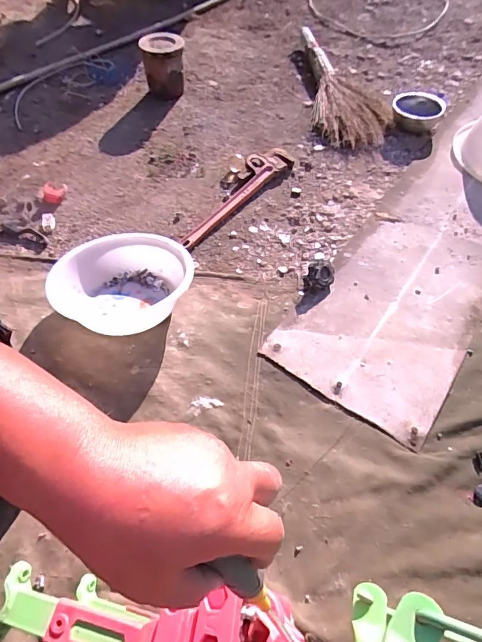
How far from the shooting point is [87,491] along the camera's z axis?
8.20 inches

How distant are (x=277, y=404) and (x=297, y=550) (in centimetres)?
21.2

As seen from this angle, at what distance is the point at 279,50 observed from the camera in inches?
52.08

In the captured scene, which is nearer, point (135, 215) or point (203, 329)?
point (203, 329)

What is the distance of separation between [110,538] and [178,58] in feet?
4.243

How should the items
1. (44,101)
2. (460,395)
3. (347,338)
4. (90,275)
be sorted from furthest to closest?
1. (44,101)
2. (90,275)
3. (347,338)
4. (460,395)

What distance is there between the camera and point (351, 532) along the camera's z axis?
1.889 ft

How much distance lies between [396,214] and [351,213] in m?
0.095

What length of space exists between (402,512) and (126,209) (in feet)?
2.759

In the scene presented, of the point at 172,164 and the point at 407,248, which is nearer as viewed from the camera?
the point at 407,248

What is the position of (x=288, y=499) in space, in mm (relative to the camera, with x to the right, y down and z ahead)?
(68, 254, 605)

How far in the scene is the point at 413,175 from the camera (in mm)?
970

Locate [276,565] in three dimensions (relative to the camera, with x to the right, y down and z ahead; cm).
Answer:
(4.7, 32.3, 56.2)

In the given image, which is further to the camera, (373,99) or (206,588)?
(373,99)

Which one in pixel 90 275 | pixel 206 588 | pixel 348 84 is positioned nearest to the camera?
pixel 206 588

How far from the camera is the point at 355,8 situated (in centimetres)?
134.7

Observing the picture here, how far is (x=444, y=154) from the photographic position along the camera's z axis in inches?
38.81

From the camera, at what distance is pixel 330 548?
566 millimetres

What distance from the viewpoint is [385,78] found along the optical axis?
1184 mm

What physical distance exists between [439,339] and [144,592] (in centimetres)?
65.7

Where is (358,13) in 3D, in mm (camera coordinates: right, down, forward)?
(366, -960, 1329)

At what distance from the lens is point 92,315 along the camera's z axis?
802 mm

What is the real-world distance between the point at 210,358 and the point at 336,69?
0.958m
